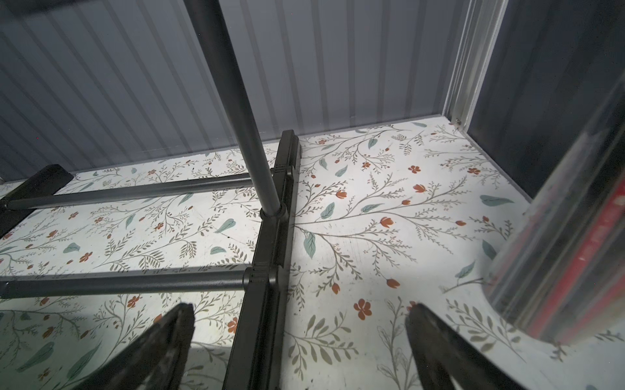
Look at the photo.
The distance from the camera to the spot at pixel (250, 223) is 31.1 centimeters.
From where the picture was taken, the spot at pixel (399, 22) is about 36.1 centimeters away.
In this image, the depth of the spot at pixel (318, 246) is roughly 26.4 centimeters.
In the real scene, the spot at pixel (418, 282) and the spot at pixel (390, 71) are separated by 35.4 centimeters, point to point.
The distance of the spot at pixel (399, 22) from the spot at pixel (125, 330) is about 54.8 centimeters.
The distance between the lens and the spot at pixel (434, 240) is 24.3 centimeters.
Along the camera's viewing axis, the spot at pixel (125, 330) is 23.6 centimeters out.
